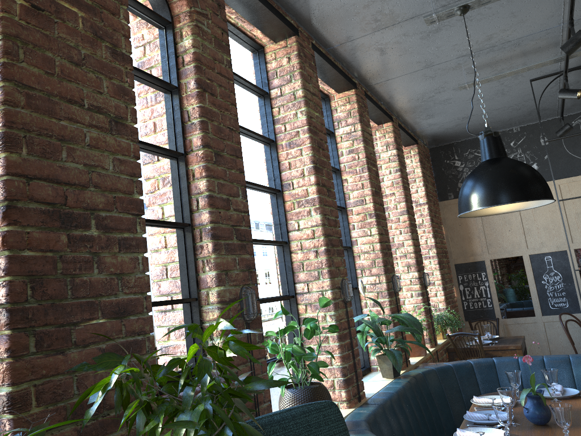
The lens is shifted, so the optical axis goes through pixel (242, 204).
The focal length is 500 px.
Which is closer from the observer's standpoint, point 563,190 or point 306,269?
point 306,269

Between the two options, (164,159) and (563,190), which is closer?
(164,159)

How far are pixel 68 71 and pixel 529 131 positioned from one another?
21.6 feet

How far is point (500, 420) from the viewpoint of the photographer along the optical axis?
97.5 inches

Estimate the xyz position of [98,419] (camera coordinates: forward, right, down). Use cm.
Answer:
(139, -40, 60)

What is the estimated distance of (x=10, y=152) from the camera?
52.0 inches

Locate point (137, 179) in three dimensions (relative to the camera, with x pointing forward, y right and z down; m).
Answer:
(1.74, -0.37, -0.09)

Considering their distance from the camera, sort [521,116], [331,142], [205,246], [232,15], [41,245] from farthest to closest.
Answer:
[521,116] → [331,142] → [232,15] → [205,246] → [41,245]

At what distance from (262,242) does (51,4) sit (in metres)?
1.78

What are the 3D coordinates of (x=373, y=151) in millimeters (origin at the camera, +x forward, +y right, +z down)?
(4501, 1174, -479)

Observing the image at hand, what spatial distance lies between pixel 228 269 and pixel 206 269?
10 centimetres

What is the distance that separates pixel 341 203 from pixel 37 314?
3.35 m

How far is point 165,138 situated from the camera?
2.14 m

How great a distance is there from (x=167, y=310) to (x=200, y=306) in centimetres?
17

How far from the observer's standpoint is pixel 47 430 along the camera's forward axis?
1.25 meters

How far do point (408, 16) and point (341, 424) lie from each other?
279cm

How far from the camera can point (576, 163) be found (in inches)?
245

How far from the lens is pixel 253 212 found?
2.98m

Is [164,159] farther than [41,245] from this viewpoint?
Yes

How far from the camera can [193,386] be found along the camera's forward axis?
3.59ft

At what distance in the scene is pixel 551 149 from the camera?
6371mm

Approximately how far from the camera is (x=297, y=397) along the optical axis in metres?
2.51

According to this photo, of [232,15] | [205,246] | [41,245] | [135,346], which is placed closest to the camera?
[41,245]
